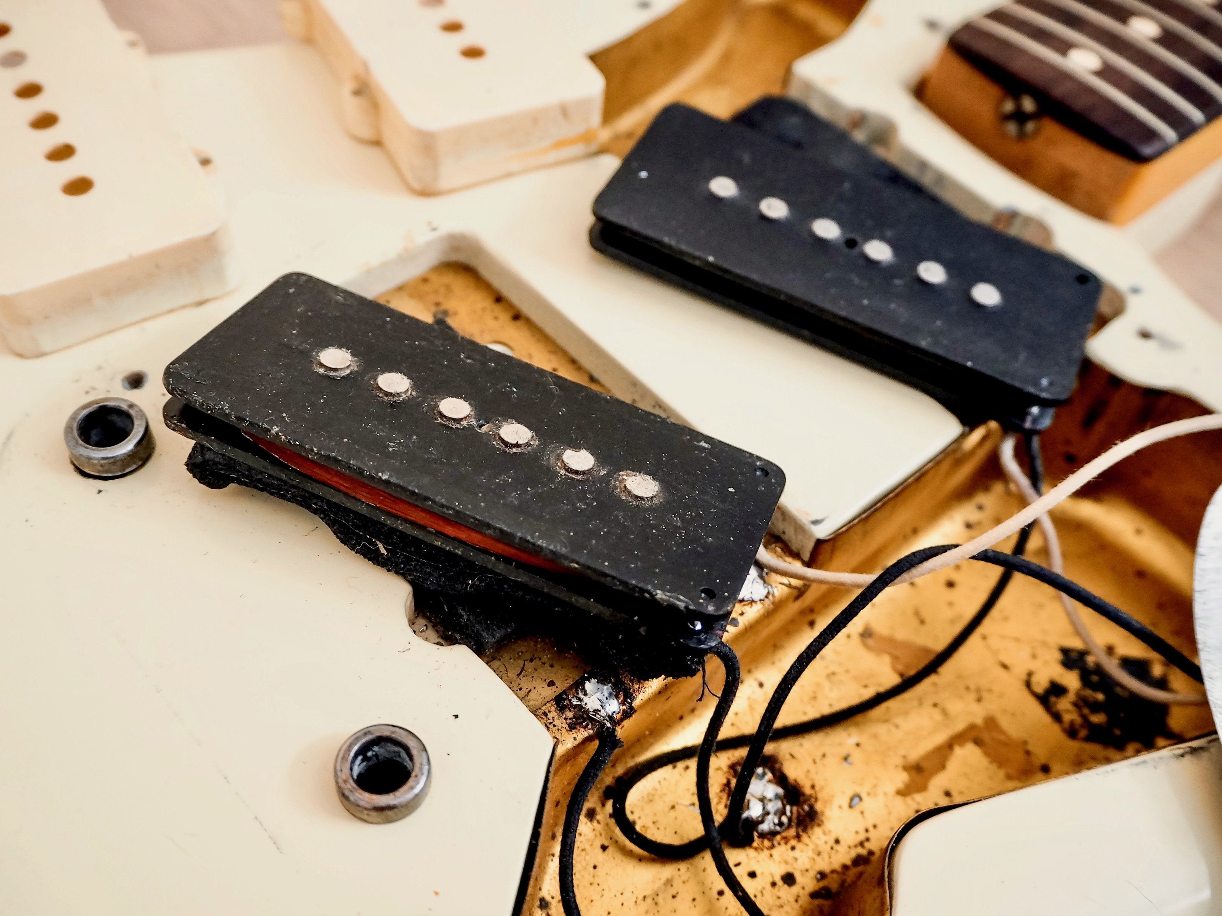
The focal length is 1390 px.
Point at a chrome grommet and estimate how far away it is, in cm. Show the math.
Pixel: (383, 773)
Opposite edges: (352, 815), (412, 733)
Span in pixels = sqrt((412 - 352)**2 + (815 - 733)**2) = 102 px
Real span ~ 1.4 cm
Distance = focal length * real span / span in pixels = 1390 * 1.4 / 102 = 19.1 cm
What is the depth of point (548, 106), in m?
0.260
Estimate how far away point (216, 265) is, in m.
0.239
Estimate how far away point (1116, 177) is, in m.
0.274
